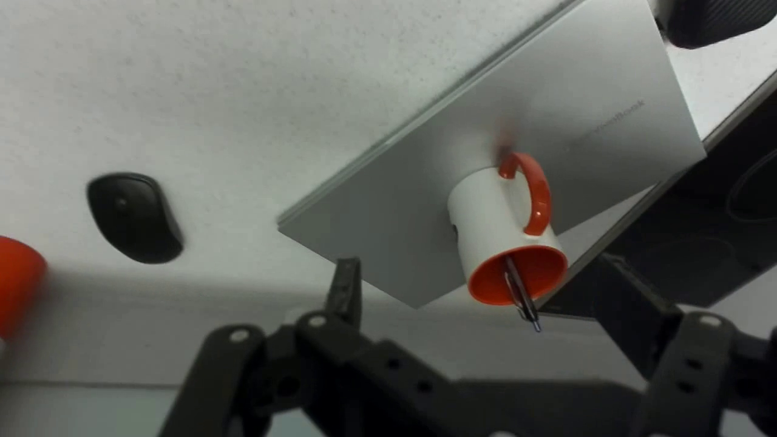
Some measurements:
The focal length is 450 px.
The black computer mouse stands 0.018 meters high.
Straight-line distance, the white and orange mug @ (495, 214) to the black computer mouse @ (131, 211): 0.329 meters.
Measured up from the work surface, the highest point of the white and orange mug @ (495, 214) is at 0.116 meters.
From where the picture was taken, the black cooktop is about 0.553 meters away.
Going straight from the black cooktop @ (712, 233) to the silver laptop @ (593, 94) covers 0.321 meters.
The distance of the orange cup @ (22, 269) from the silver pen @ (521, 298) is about 0.480 meters.
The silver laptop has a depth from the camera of 0.366 meters.
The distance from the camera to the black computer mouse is 0.410 meters.
